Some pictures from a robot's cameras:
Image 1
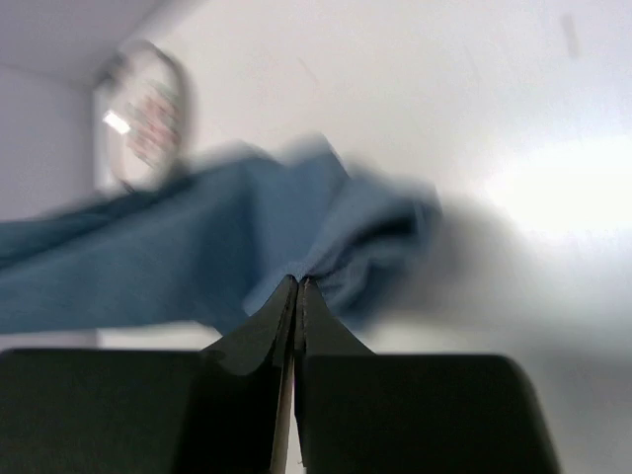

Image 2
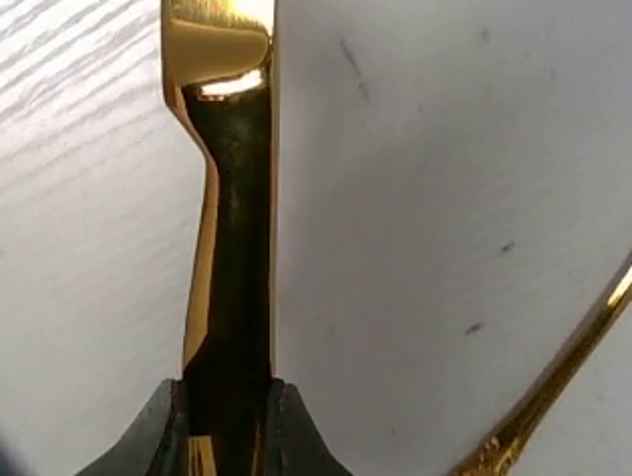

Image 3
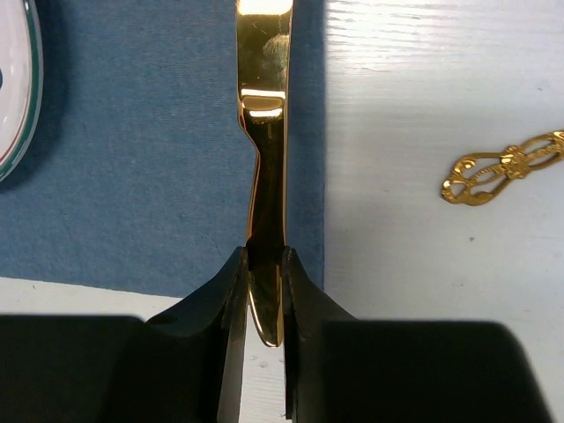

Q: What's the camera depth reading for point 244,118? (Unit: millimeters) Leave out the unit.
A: 119
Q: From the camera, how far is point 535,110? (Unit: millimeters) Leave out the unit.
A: 149
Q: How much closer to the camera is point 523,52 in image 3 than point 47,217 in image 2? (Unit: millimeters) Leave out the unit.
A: 46
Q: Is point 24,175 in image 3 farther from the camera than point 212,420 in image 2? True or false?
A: true
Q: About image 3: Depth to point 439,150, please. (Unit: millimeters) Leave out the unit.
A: 163
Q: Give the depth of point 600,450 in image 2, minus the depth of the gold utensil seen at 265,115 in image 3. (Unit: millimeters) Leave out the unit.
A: 91
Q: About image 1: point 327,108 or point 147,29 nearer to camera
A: point 327,108
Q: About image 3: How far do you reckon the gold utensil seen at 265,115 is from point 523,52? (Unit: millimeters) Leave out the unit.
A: 114
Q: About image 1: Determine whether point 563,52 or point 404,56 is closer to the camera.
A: point 563,52
